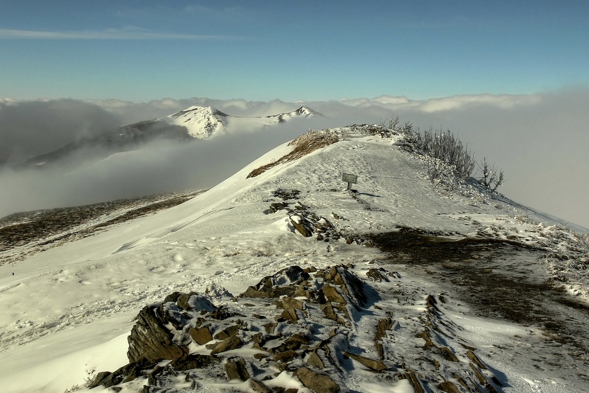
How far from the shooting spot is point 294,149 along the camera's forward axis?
35344 mm

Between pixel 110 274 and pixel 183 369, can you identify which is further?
pixel 110 274

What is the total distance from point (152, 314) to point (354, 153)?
921 inches

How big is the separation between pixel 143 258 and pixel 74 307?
3630mm

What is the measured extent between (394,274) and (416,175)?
609 inches

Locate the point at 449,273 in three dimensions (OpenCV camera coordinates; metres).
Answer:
(5.42, 2.69, 13.41)

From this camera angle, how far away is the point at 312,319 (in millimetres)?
7734

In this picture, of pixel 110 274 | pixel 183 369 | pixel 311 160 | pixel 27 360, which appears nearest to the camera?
pixel 183 369

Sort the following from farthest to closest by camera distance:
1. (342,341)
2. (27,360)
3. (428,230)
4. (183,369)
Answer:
(428,230), (27,360), (342,341), (183,369)

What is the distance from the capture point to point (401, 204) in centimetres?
2172

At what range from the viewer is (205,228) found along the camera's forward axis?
1808 cm

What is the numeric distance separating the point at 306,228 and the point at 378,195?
698 centimetres

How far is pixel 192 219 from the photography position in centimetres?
2217

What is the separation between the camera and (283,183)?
24.2 metres

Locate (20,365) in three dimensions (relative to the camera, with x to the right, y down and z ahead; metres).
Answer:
(-5.72, 3.53, 8.02)

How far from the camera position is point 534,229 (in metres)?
18.5

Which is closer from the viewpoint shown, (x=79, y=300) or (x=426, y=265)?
(x=79, y=300)

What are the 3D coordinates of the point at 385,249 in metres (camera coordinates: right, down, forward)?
(3.86, 2.26, 16.27)

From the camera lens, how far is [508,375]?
6.50m

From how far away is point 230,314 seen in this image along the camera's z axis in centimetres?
757

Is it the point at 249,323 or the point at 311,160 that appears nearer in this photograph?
the point at 249,323

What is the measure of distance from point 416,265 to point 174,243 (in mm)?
9841

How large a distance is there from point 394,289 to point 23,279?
11.9 metres
